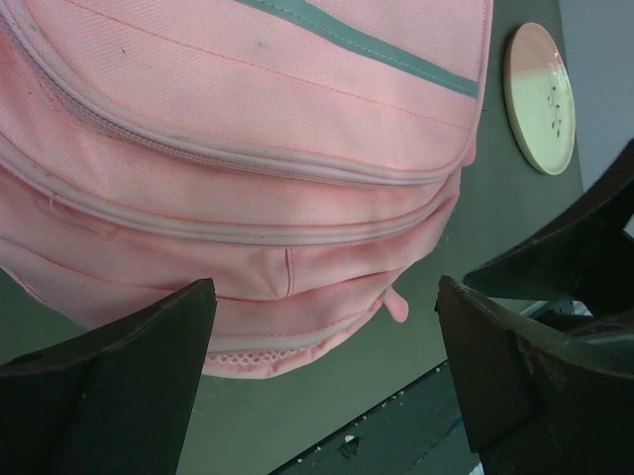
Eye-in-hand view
What's the camera's distance to point (513, 141)? No need to be exact. -> 49 cm.
What's the camera's distance to point (528, 19)? No need to be exact. -> 55 cm.
What's the camera's distance to point (132, 140)? No need to be exact. -> 11 cm.
What's the camera's distance to point (89, 264)? No need to be exact. -> 12 cm.
What's the camera's distance to point (516, 200)? No need to be exact. -> 49 cm.
What's the camera's distance to point (585, 437)? No need to be exact. -> 6 cm.
